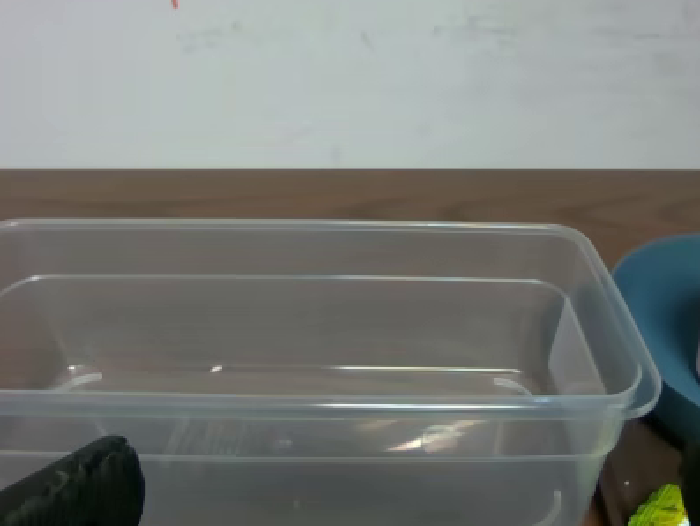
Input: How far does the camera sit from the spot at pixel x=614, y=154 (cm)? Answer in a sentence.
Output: Looking through the camera, the spot at pixel x=614, y=154 is about 58.1 cm away.
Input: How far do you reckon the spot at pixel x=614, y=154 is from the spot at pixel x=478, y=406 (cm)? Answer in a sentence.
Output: The Euclidean distance from the spot at pixel x=614, y=154 to the spot at pixel x=478, y=406 measures 48.2 cm.
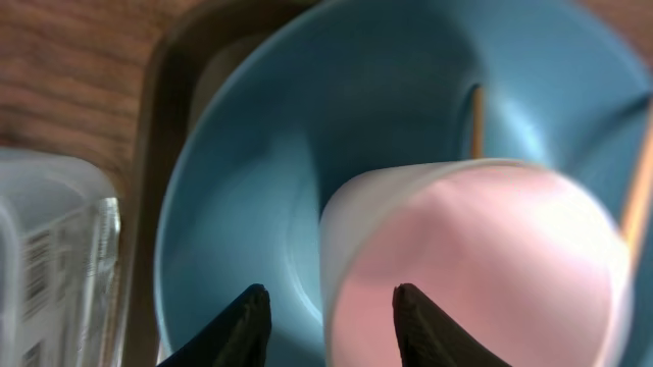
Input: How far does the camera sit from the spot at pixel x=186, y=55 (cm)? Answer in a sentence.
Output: Looking through the camera, the spot at pixel x=186, y=55 is about 13.6 cm away.
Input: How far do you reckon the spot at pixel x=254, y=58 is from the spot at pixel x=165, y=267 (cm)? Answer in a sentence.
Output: The Euclidean distance from the spot at pixel x=254, y=58 to the spot at pixel x=165, y=267 measures 6.9 cm.
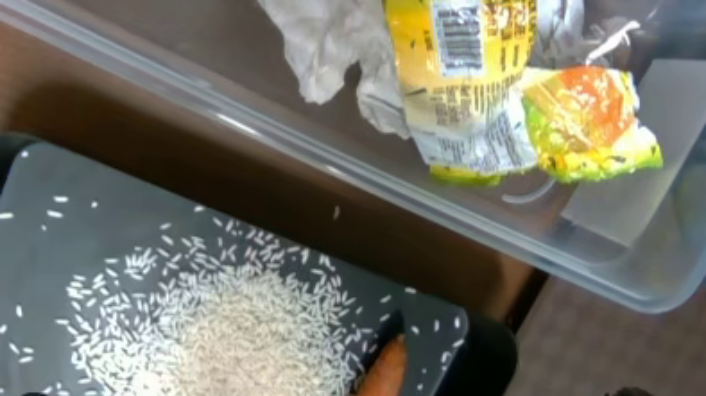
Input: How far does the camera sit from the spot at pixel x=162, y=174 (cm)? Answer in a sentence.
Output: Looking through the camera, the spot at pixel x=162, y=174 is about 27.7 cm away.
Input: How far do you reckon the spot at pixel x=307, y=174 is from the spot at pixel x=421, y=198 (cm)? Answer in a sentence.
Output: The Euclidean distance from the spot at pixel x=307, y=174 to the spot at pixel x=421, y=198 measures 8.9 cm.
